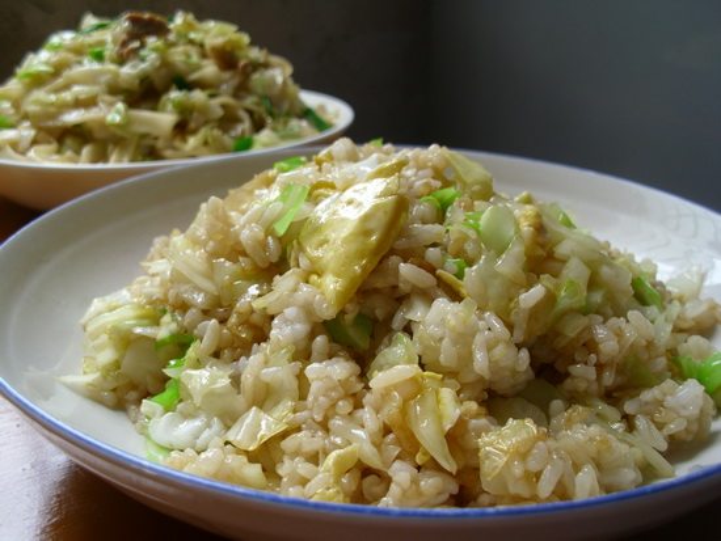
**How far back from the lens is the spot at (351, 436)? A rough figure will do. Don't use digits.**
thirty-one centimetres

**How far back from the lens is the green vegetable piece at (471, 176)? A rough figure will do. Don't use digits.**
thirty-seven centimetres

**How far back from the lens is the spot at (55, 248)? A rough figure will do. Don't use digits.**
forty centimetres

